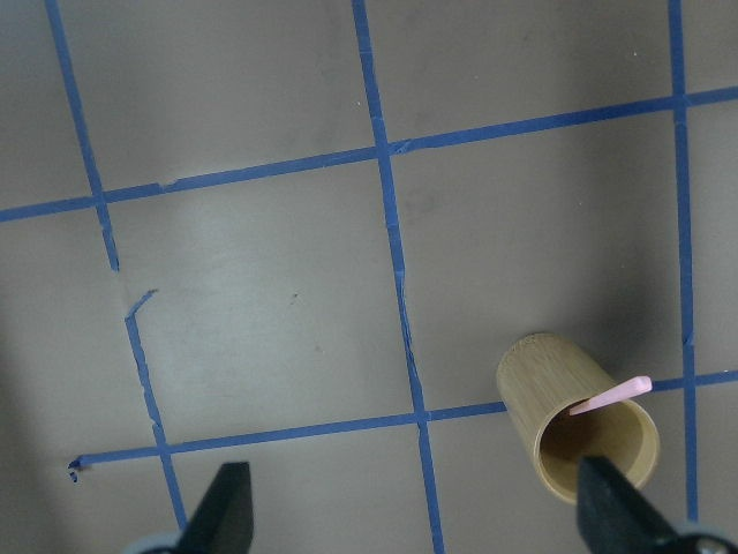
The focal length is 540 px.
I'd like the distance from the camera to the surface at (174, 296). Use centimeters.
I'd say 47.3 cm.

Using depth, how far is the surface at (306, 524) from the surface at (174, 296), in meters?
approx 0.252 m

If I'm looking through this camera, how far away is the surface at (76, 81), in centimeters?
43.6 cm.

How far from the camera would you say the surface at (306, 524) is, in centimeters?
51.7 cm.

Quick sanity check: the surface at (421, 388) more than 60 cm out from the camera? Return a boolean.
False

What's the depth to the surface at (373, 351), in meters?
Close to 0.476 m.

